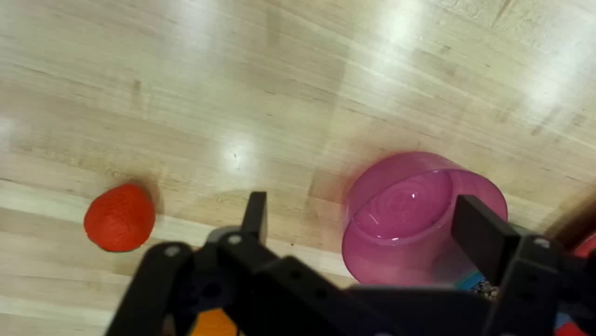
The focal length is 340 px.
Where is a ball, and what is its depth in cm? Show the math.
Pixel: (120, 218)
Endpoints: (106, 191), (135, 249)
Apparent span = sqrt((135 - 106)^2 + (249 - 191)^2) = 65 px
Actual span ≈ 4.4 cm
Distance = focal length * actual span / apparent span = 340 * 4.4 / 65 = 23.0 cm
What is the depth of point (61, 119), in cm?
22.4
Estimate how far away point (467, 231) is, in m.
0.147
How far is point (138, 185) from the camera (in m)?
0.255
